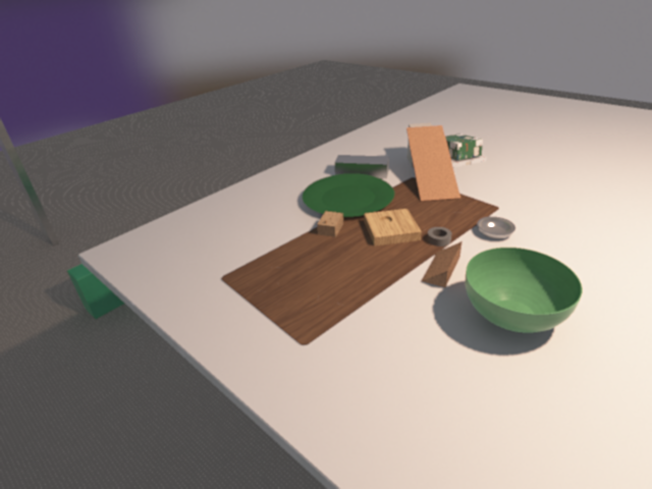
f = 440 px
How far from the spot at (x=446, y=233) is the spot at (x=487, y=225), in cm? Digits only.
11.4

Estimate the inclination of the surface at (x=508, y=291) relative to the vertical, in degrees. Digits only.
57

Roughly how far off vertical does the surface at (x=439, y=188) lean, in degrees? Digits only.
63

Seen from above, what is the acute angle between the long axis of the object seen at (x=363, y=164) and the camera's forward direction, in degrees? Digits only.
75

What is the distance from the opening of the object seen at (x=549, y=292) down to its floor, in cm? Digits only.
8.1

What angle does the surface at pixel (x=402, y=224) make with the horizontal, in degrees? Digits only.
0

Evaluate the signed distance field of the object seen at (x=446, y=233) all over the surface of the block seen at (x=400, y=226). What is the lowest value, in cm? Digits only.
1.5

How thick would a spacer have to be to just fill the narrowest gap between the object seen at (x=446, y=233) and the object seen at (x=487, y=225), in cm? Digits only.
6.6

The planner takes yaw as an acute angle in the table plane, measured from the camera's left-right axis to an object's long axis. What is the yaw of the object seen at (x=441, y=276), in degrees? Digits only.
62

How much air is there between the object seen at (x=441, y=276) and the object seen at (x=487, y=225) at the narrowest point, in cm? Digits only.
9.4

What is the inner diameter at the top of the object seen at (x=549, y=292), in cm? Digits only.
17.5

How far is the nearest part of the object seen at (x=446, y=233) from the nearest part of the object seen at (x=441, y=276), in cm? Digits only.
2.2

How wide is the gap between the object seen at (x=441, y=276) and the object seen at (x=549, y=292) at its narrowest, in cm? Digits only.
4.2

